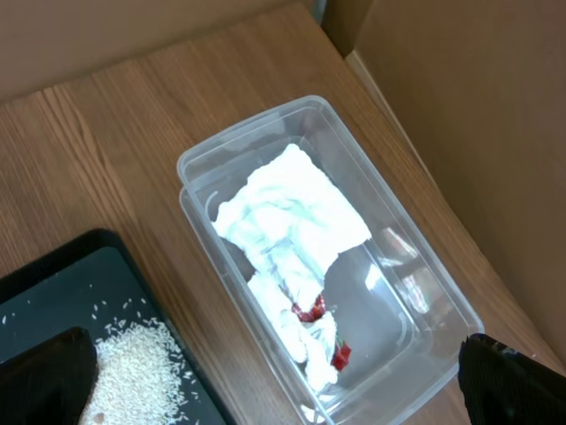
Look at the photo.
**Question:** lateral/vertical alignment correction for the small red wrapper seen at (341, 355)
No need to be exact.
**Answer:** Right 7 cm, then down 26 cm

**Question:** How much more forward travel do the fingers need to be level with the crumpled white napkin seen at (290, 224)? No need to be exact.
**Answer:** 32 cm

**Question:** Compared with the jaws, is the crumpled white napkin seen at (290, 224) on the left or the right?
**Answer:** Right

